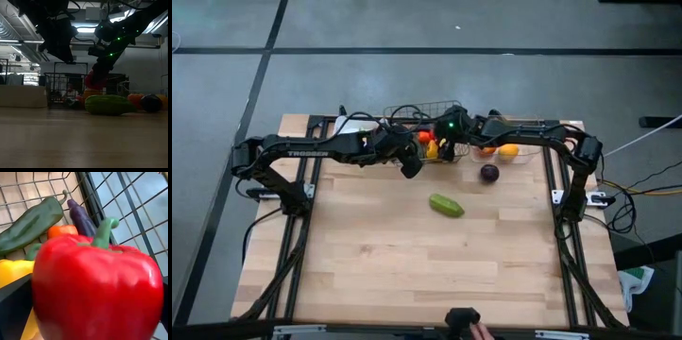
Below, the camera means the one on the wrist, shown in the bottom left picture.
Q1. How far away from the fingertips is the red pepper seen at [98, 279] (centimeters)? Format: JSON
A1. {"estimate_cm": 3.5}

